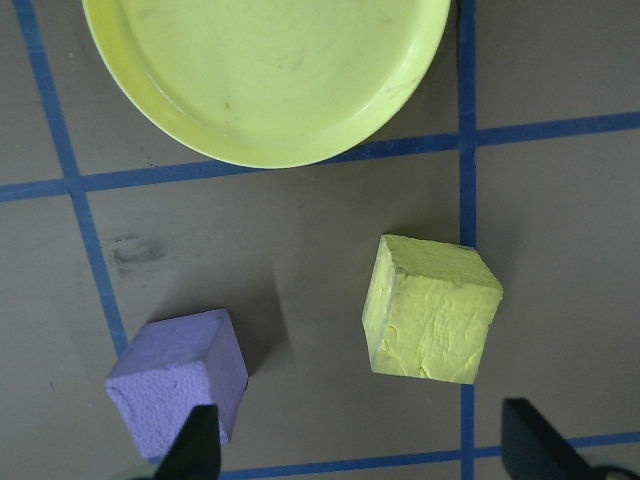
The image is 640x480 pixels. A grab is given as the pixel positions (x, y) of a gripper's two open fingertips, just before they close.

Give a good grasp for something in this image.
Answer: [[353, 329], [497, 276]]

